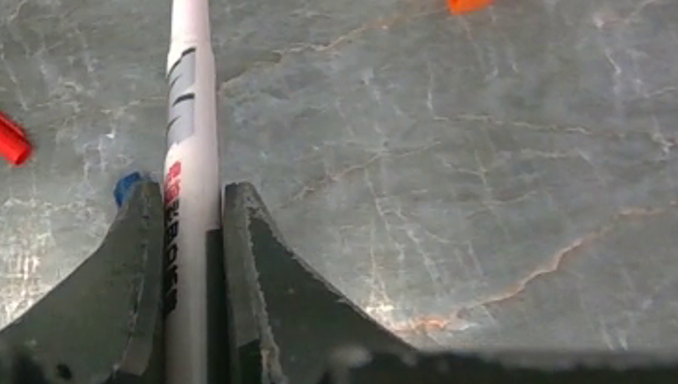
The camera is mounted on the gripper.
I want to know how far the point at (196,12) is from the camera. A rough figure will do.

17 cm

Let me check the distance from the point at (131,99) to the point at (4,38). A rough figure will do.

7 cm

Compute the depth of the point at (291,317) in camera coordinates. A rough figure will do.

9 cm

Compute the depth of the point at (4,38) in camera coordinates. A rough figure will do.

35 cm

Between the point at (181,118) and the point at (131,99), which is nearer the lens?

the point at (181,118)

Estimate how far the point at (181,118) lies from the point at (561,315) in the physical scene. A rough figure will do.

25 cm

